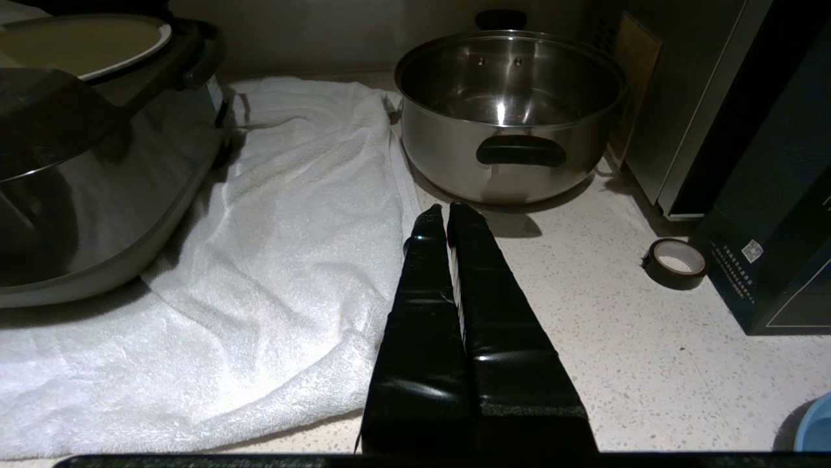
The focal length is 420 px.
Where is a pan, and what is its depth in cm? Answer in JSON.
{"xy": [509, 110], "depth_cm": 56.2}
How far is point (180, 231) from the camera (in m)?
0.438
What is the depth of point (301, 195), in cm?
49.5
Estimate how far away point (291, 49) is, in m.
0.679
